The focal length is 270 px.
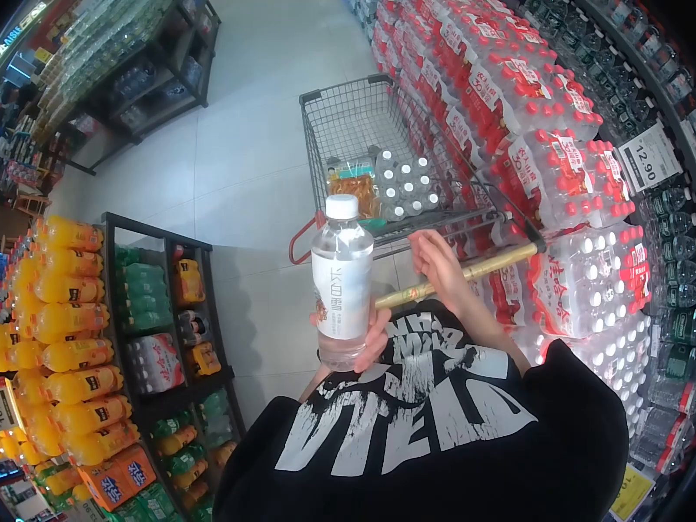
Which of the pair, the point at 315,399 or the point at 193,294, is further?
the point at 193,294

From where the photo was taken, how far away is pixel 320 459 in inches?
7.84

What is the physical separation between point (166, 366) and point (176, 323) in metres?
0.219

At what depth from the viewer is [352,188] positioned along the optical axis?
94.8 centimetres

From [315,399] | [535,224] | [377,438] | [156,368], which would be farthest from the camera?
[156,368]

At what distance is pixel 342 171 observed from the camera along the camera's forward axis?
960 mm

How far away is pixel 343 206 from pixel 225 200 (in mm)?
1587

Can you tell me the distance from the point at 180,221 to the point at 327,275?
1.752 meters

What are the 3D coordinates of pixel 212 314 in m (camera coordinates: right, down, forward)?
(-0.779, 0.307, 1.385)

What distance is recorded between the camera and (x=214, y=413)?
3.595ft

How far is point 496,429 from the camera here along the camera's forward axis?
0.176 m

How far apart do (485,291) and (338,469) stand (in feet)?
2.846

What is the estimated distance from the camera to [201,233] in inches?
61.36

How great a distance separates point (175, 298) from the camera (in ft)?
3.620

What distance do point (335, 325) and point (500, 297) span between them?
2.371 ft

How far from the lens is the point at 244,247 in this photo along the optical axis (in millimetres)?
1489

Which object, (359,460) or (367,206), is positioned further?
(367,206)

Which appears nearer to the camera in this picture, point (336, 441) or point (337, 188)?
point (336, 441)

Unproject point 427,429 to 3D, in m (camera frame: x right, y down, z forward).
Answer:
(0.078, 0.158, 0.210)

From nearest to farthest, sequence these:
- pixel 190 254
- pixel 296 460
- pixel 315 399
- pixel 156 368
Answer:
pixel 296 460
pixel 315 399
pixel 156 368
pixel 190 254

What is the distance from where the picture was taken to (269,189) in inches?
61.04

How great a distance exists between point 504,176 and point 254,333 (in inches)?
56.21

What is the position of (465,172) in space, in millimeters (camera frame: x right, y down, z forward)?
(396, -299, 810)
